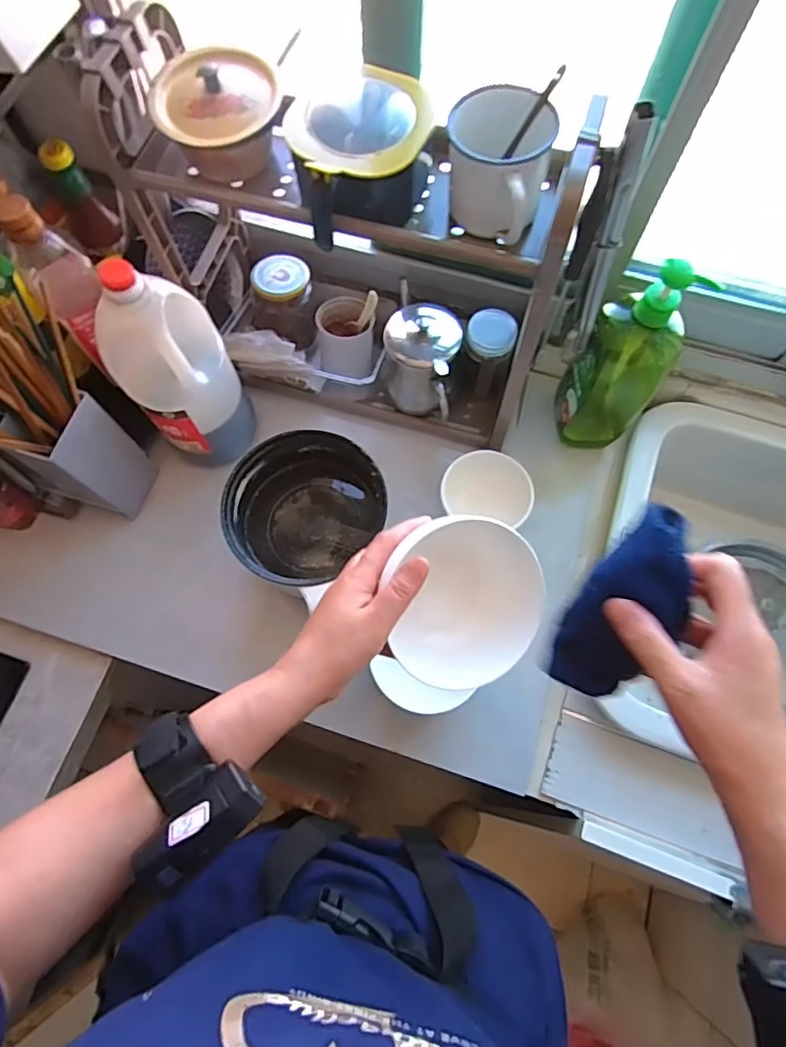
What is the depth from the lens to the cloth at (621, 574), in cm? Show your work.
Edges: (684, 518), (563, 685)
Real size across the line of sight: about 12.6 cm
Size in the image = sqrt((684 - 563)^2 + (685 - 518)^2) = 206 px
Focal length: about 560 px
Distance from the camera = focal length * real size / size in the image = 560 * 12.6 / 206 = 34.3 cm
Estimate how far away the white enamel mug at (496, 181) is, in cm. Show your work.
Edges: (506, 84), (507, 246)
Real size across the line of sight: about 13.2 cm
Size in the image = sqrt((507 - 506)^2 + (246 - 84)^2) = 162 px
Distance from the camera = focal length * real size / size in the image = 560 * 13.2 / 162 = 45.6 cm
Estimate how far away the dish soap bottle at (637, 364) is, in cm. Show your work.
Edges: (684, 260), (570, 446)
Real size across the line of sight: about 24.7 cm
Size in the image = sqrt((684 - 570)^2 + (446 - 260)^2) = 218 px
Distance from the camera = focal length * real size / size in the image = 560 * 24.7 / 218 = 63.4 cm
